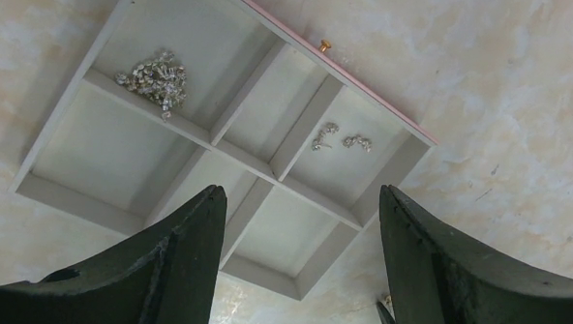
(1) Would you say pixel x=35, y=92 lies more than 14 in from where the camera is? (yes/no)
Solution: No
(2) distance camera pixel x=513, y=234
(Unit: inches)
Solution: 16.0 in
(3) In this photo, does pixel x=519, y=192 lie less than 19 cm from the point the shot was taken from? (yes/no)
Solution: No
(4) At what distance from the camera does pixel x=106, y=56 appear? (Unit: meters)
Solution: 0.240 m
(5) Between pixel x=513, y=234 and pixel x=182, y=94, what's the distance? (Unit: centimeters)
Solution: 34.3 cm
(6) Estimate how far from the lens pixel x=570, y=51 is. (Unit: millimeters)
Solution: 321 mm
